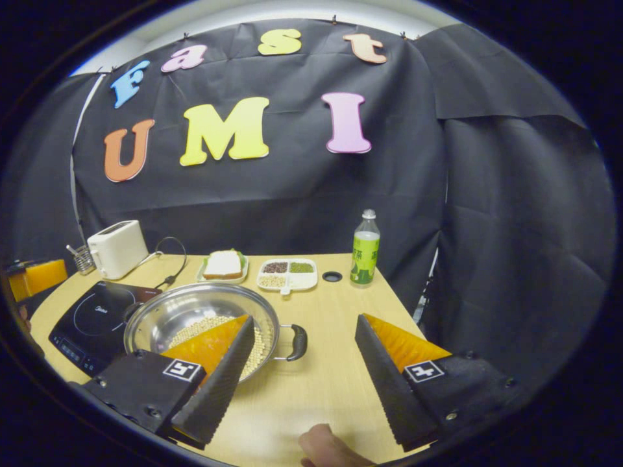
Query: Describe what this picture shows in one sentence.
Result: A fisheye view past two black and orange gripper fingers shows a light wooden table with a metal pan, a black cooktop, a white toaster, bread, a divided tray of food and a green-labelled bottle, in front of black drapes hung with colourful letters.
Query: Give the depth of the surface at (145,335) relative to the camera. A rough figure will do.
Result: ~24 cm.
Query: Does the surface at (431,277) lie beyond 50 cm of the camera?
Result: Yes.
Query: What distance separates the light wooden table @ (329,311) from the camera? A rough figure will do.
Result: ~42 cm.
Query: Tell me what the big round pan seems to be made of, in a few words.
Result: Shiny metal, likely stainless steel
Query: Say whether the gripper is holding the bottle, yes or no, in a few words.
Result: No, it isn't.
